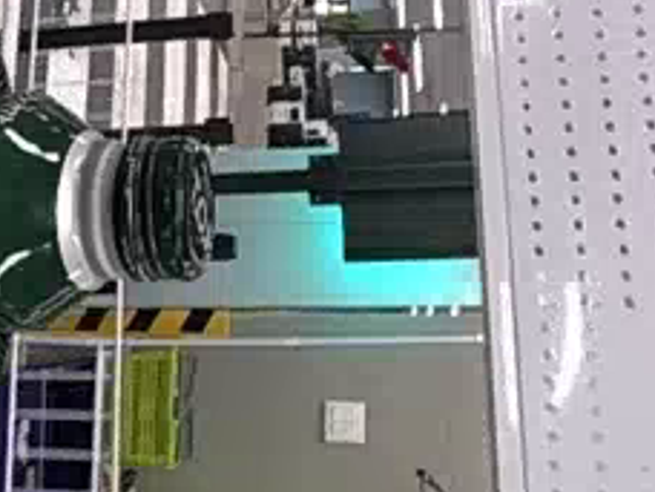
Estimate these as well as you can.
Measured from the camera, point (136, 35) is 1.7 metres away.
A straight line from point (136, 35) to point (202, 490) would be 1.4 metres long.
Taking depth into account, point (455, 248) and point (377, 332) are 0.7 metres apart.
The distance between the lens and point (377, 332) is 2.1 metres.
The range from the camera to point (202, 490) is 2.0 metres.
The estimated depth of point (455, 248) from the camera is 1.5 metres.
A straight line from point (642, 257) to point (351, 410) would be 1.7 metres long.
